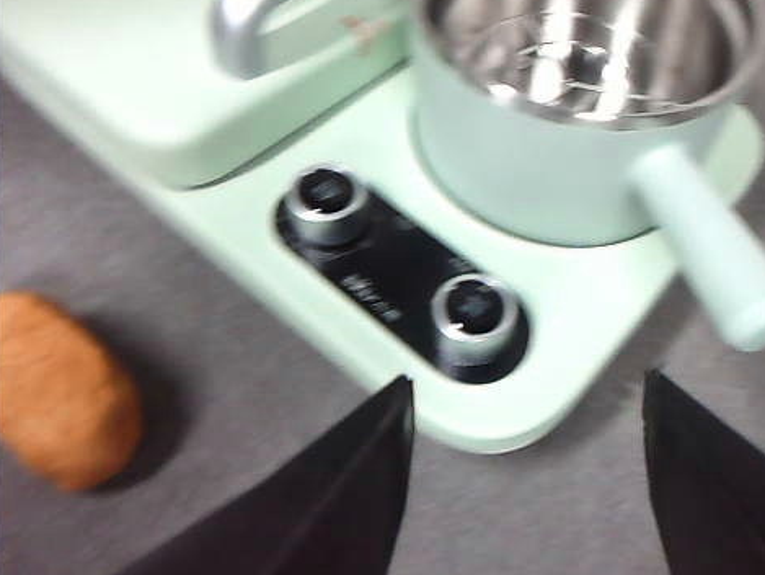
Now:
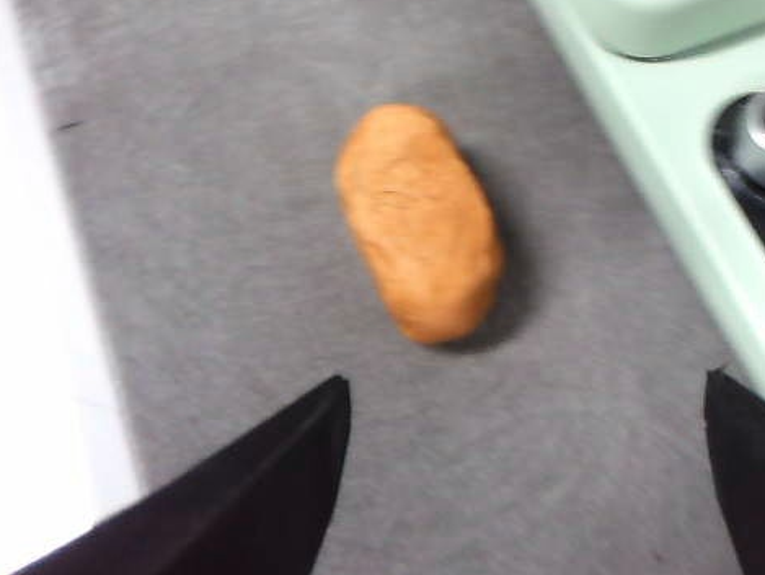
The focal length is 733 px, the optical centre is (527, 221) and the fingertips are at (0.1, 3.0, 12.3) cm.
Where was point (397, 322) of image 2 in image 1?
[49, 481]
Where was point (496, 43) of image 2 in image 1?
[98, 217]
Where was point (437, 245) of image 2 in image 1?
[55, 395]
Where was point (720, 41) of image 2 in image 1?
[263, 154]
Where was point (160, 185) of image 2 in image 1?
out of view
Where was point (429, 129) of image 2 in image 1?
[25, 304]
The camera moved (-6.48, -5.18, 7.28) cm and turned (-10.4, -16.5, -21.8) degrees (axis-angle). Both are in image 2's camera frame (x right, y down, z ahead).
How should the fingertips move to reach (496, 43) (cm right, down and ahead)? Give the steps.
Same point in image 1: (98, 217)
Lens distortion: small
With the camera's turn undone = (98, 217) rotated by (10.4, 16.5, 21.8) degrees = (386, -18)
Shift in x = 386 - 496 = -110 px
Pixels from centre = 386 - 527 = -141 px
Depth = (focal length × move right - pixels from centre × move ahead) / shift = (733 × (-6.48) - (-141) × 7.28) / (-110) = (-4749.84 - (-1026.48)) / (-110) = -3723.36 / (-110) = 33.8 cm
Right of the camera = (x - centre x) × depth / focal length = (496 - 527) × 33.8 / 733 = -1.4 cm
Down from the camera = (y - centre y) × depth / focal length = (43 - 221) × 33.8 / 733 = -8.2 cm
Offset = (right, down, depth) - fingertips = (-1.4, -8.2, 33.8) - (0.1, 3.0, 12.3) = (-1.5, -11.2, 21.5) cm
Between the fingers? no
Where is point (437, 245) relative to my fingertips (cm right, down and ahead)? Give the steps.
Same point in image 1: (55, 395)
Lens distortion: small
With the camera's turn undone = (55, 395) rotated by (10.4, 16.5, 21.8) degrees = (309, 123)
Shift in x = 309 - 437 = -128 px
Pixels from centre = 309 - 527 = -218 px
Depth = (focal length × move right - pixels from centre × move ahead) / shift = (733 × (-6.48) - (-218) × 7.28) / (-128) = (-4749.84 - (-1587.04)) / (-128) = -3162.8 / (-128) = 24.7 cm
Right of the camera = (x - centre x) × depth / focal length = (437 - 527) × 24.7 / 733 = -3.0 cm
Down from the camera = (y - centre y) × depth / focal length = (245 - 221) × 24.7 / 733 = 0.8 cm
Offset = (right, down, depth) - fingertips = (-3.0, 0.8, 24.7) - (0.1, 3.0, 12.3) = (-3.1, -2.2, 12.4) cm
Between the fingers? no
